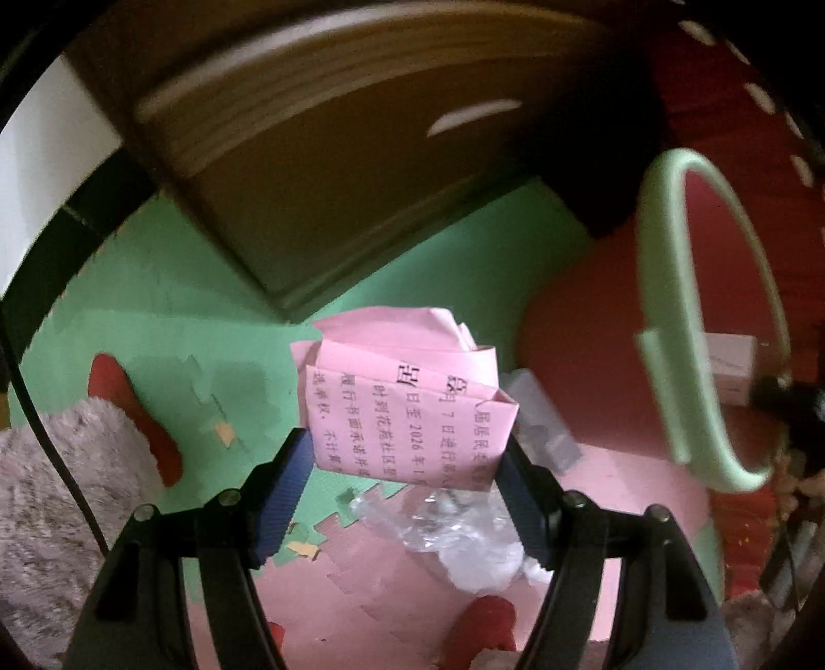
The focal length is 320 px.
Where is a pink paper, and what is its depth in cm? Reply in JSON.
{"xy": [419, 417], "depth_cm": 10.5}
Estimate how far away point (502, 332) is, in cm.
33.7
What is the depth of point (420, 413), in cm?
10.5
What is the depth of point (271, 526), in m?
0.074
